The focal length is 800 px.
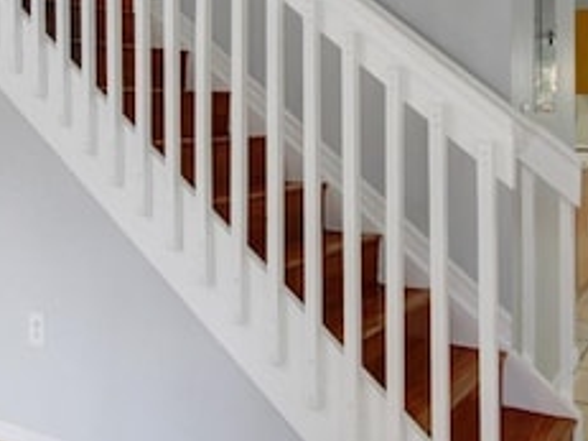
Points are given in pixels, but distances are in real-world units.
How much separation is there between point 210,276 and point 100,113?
2.17ft

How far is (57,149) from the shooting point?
2.65 metres

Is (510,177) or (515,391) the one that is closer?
(510,177)

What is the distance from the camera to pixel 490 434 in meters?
1.97

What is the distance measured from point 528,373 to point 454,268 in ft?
1.45

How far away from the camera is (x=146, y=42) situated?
2.40 meters

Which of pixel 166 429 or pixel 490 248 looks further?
pixel 166 429

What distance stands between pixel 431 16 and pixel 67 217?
1.49m

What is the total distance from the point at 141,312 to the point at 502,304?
1.27 meters

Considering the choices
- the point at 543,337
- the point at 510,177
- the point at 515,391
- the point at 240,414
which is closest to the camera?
the point at 510,177

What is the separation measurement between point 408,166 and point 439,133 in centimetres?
110

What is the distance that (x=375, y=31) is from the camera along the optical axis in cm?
200

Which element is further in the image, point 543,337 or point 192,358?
point 543,337

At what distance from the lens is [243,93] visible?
2.22m

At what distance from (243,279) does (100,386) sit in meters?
0.73

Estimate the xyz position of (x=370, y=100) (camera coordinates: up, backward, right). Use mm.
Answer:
(474, -3098, 295)

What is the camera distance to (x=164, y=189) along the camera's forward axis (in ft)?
7.98

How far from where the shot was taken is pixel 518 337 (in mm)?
2921

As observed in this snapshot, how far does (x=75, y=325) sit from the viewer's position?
107 inches

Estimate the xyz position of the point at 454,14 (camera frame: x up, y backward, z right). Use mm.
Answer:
(759, -2877, 584)

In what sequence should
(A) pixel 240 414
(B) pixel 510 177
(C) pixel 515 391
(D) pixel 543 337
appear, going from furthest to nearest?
(D) pixel 543 337 → (C) pixel 515 391 → (A) pixel 240 414 → (B) pixel 510 177

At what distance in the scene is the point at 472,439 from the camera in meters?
2.42

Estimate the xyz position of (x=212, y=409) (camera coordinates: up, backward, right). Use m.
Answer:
(-0.55, -2.45, -0.25)
